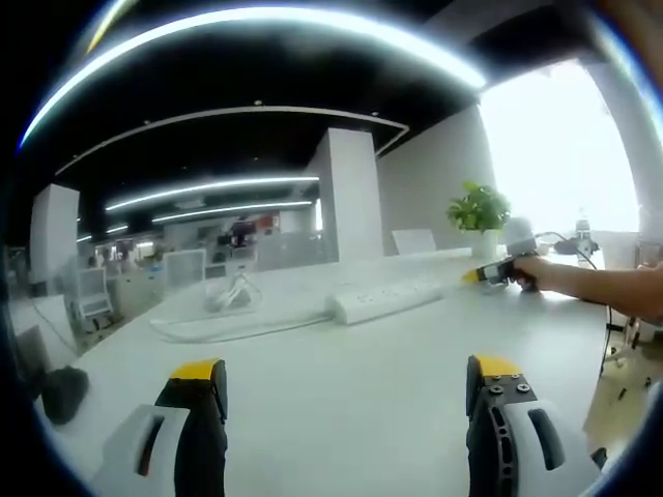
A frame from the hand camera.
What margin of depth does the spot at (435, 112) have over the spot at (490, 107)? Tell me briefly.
Looks like 622 millimetres.
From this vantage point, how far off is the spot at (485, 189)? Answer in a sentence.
Its depth is about 777 millimetres.
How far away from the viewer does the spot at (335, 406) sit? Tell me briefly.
141 millimetres from the camera.
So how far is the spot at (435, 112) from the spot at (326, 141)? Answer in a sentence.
It's about 1757 millimetres.
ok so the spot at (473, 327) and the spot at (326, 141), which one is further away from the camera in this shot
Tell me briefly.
The spot at (326, 141), by depth.
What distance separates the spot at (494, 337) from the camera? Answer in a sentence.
The depth is 199 millimetres.
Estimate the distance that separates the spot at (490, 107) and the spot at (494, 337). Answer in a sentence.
That's roughly 2193 millimetres.
